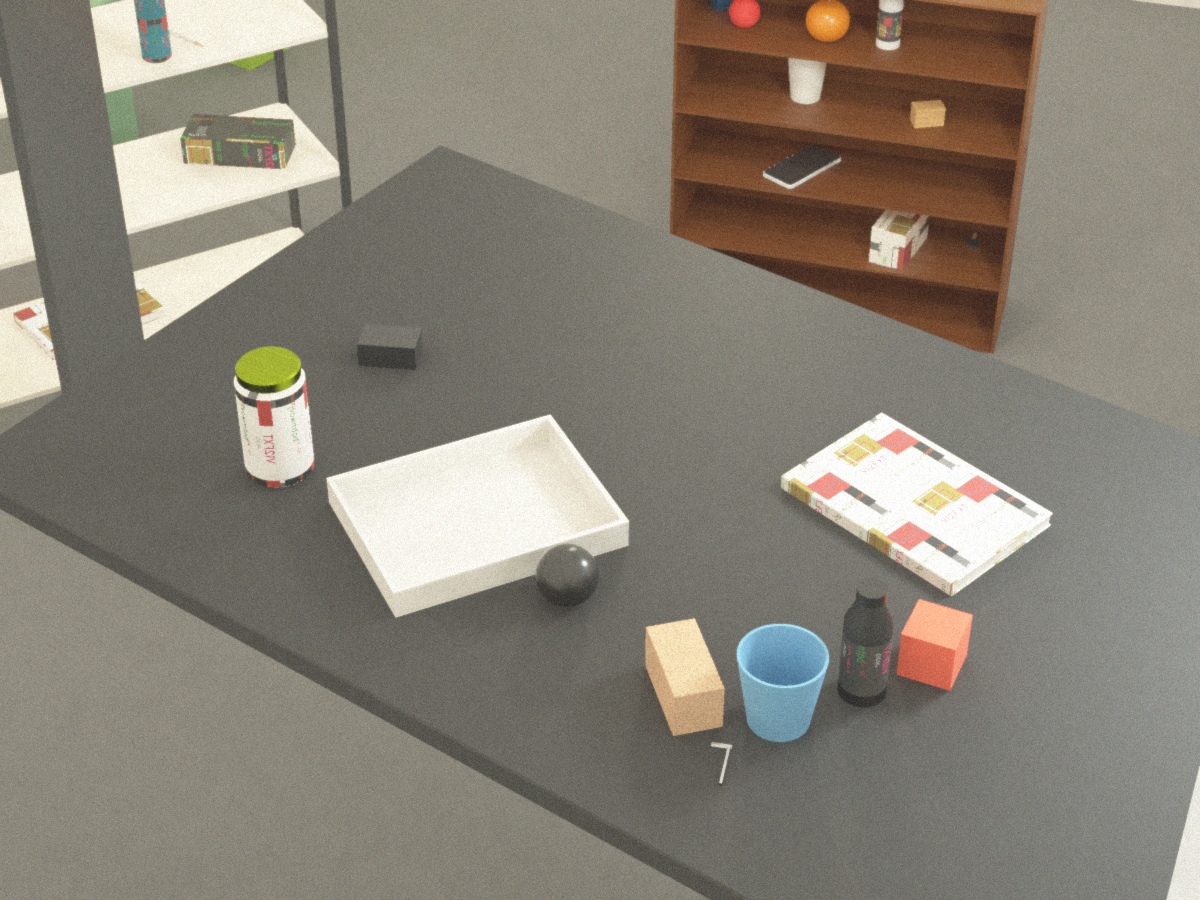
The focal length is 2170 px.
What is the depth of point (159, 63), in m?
3.827
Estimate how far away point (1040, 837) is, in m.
2.035
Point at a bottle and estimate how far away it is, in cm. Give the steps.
Location: (866, 646)
Edge pixels: (842, 640), (891, 645)
Size in the image = √((891 − 842)² + (645 − 640)²) = 49 px
True size ≈ 4.8 cm
Depth = focal length × true size / size in the image = 2170 × 4.8 / 49 = 212.6 cm
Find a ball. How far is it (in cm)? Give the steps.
Location: (567, 575)
Edge pixels: (567, 543), (567, 606)
Size in the image = 606 − 543 = 63 px
True size ≈ 6.5 cm
Depth = focal length × true size / size in the image = 2170 × 6.5 / 63 = 223.9 cm
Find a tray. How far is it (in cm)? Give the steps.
Location: (473, 513)
Edge pixels: (356, 549), (594, 476)
Size in the image = √((594 − 356)² + (549 − 476)²) = 249 px
True size ≈ 28.1 cm
Depth = focal length × true size / size in the image = 2170 × 28.1 / 249 = 244.9 cm
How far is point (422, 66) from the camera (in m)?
5.045
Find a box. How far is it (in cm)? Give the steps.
Location: (389, 346)
Edge pixels: (357, 344), (422, 349)
Size in the image = √((422 − 357)² + (349 − 344)²) = 65 px
True size ≈ 7.9 cm
Depth = focal length × true size / size in the image = 2170 × 7.9 / 65 = 263.7 cm
